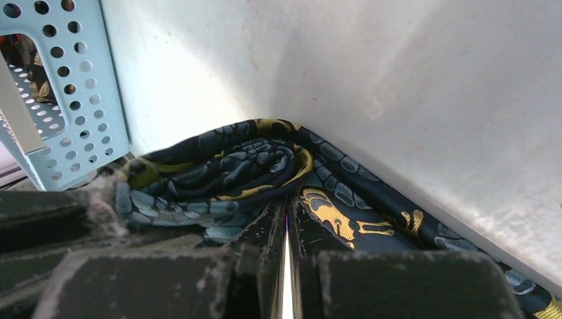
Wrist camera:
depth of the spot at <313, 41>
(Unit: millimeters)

123

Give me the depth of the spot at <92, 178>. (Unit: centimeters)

32.0

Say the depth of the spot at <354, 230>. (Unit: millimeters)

123

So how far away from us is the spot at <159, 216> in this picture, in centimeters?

11.1

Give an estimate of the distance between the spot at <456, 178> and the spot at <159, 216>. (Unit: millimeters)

112

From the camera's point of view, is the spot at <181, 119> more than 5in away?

yep

